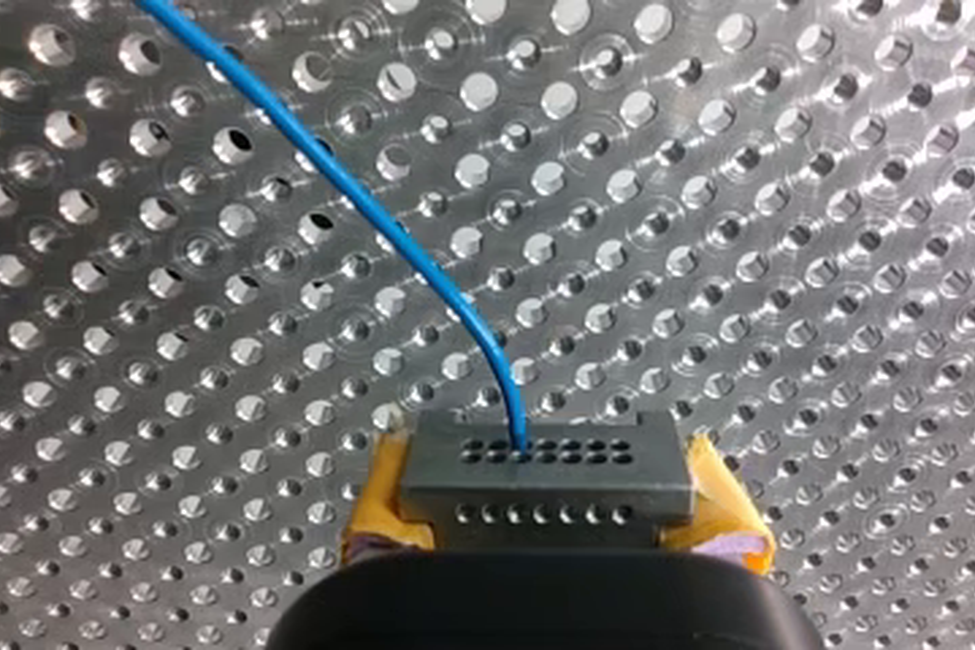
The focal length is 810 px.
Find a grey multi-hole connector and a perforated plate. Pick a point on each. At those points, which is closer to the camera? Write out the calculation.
Grey multi-hole connector: at (589, 491), depth ~ 11.2 cm
Perforated plate: at (751, 199), depth ~ 21.9 cm
Depths: 11.2 < 21.9
Closer: grey multi-hole connector
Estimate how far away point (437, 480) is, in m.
0.114
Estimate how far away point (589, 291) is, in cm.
23.1
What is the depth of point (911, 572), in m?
0.295
